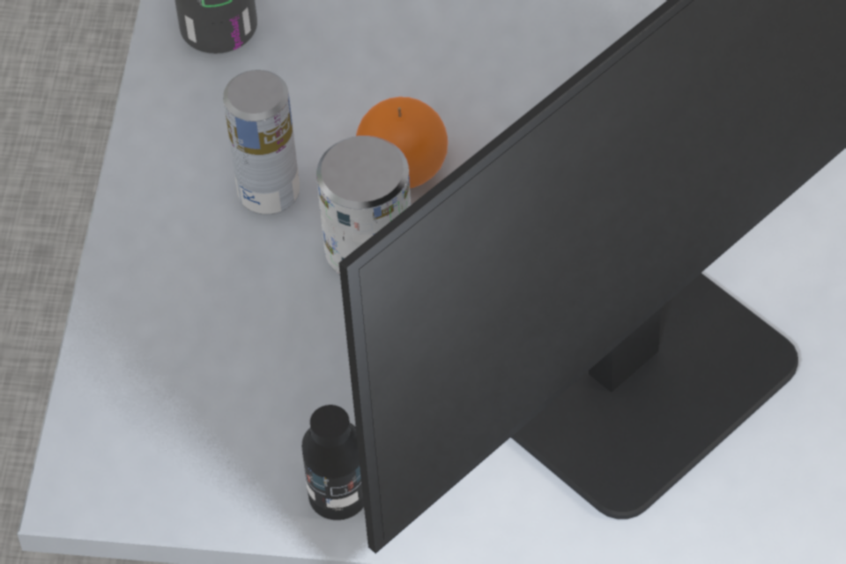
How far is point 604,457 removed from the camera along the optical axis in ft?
6.86

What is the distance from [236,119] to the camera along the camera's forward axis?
2150 mm

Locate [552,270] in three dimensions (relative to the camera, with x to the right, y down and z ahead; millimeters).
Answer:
(91, -8, 1880)

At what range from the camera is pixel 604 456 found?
2.09 m

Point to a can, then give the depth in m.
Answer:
(262, 141), 2.166 m

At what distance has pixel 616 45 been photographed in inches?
69.16

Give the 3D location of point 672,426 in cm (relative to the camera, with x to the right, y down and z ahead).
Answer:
(19.7, 11.4, 210.5)

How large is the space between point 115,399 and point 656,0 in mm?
612

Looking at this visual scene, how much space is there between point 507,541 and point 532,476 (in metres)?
0.06

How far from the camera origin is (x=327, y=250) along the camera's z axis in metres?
2.20

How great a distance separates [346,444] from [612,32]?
533mm

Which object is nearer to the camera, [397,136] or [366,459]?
[366,459]

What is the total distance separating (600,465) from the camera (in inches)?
82.18

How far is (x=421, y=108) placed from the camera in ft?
7.30

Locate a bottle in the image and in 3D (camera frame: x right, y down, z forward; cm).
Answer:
(332, 464), at (-6.8, 13.8, 201.5)

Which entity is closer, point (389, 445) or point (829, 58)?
point (389, 445)

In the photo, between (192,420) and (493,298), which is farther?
(192,420)

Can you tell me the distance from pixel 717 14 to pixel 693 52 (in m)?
0.03

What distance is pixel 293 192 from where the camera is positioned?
2242 mm
